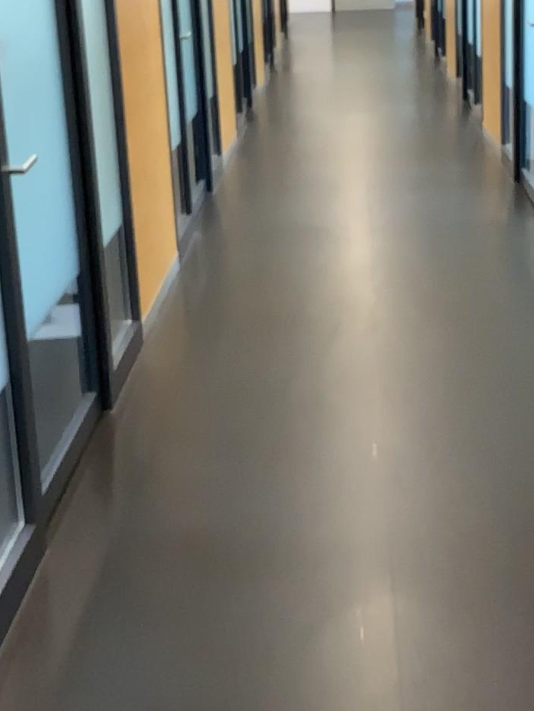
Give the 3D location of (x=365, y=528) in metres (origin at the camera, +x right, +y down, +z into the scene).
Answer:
(0.26, 0.45, 3.35)

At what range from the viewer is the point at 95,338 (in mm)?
4410

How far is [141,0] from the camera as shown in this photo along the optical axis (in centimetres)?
460

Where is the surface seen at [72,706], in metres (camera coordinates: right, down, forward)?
(-0.40, 0.72, 2.74)

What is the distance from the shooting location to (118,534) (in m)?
3.40

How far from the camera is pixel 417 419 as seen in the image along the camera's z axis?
3971 mm

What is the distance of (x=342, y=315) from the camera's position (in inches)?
194

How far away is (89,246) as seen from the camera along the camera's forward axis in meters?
4.46

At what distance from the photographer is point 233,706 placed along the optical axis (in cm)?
269

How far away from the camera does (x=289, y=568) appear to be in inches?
125

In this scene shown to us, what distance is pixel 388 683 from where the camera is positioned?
2723 mm
